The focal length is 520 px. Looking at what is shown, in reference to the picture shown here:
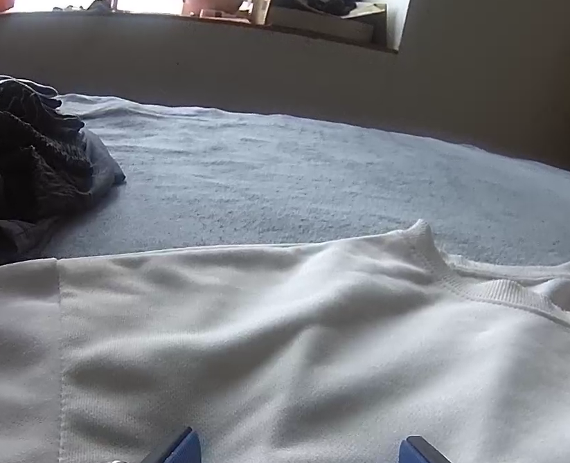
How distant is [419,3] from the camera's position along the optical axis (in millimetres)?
1378

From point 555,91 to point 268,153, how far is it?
139.5 cm

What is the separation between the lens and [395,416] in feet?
0.542

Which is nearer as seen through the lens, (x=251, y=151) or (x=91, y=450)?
(x=91, y=450)

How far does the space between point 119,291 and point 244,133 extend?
397mm

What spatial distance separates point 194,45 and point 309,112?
1.195ft

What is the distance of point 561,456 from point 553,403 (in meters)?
0.035

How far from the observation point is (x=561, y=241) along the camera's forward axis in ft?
1.412

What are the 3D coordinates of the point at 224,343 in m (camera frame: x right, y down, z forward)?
(-0.023, 0.042, 0.191)

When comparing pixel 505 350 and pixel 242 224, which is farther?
pixel 242 224

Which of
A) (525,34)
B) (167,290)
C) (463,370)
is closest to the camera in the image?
(463,370)

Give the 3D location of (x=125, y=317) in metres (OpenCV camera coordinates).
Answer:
(-0.066, 0.034, 0.205)

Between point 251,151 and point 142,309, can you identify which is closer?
point 142,309

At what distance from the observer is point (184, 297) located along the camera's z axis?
0.225 m

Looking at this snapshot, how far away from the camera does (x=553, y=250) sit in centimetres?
40.0

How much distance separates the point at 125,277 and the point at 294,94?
4.079 feet

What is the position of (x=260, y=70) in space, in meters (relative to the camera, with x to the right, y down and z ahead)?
(-0.068, -0.439, 1.359)

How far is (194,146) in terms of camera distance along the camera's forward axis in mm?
509

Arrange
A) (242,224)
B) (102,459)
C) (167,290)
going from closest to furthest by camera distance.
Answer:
(102,459) < (167,290) < (242,224)

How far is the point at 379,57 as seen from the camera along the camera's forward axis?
4.647ft

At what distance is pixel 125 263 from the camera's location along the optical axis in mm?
235

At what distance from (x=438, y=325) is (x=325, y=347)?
6.6 cm

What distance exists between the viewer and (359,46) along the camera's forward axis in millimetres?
1403
